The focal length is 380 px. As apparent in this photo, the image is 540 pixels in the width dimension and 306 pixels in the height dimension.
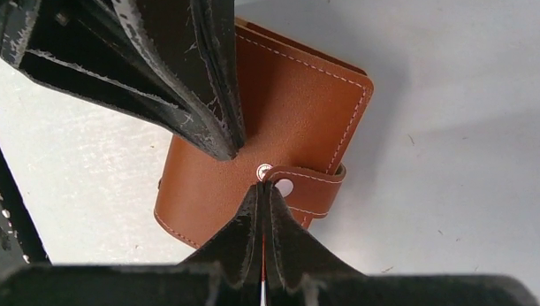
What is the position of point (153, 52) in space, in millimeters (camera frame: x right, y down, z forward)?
(-25, -21, 81)

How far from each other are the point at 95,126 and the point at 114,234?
67 mm

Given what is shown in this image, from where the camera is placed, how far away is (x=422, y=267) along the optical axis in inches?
7.50

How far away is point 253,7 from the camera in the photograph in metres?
0.164

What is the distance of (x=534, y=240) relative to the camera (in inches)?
6.85

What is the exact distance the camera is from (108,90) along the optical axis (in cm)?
12.9

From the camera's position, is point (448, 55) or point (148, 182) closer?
point (448, 55)

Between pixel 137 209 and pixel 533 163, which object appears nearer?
pixel 533 163

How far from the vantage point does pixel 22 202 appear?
0.235 meters

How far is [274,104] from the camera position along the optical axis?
14.7 cm

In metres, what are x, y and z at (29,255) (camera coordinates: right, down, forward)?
(-0.158, 0.067, 0.247)

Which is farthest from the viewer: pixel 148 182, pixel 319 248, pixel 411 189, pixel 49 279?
pixel 148 182

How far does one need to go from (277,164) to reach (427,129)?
0.069 metres

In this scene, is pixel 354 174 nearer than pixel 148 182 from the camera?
Yes

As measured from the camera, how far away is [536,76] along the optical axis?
0.151 metres

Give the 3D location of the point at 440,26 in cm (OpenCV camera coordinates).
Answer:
(6.8, -5.1, 15.2)

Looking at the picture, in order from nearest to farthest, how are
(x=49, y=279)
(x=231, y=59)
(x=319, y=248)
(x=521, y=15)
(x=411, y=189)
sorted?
(x=49, y=279)
(x=319, y=248)
(x=231, y=59)
(x=521, y=15)
(x=411, y=189)

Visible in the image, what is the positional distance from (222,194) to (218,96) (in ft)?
0.192

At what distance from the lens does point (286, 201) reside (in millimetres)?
155

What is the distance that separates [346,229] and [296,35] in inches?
3.82

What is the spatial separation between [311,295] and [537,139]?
167 mm

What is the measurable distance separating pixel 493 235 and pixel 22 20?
0.197m

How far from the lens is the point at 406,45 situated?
15.7 cm
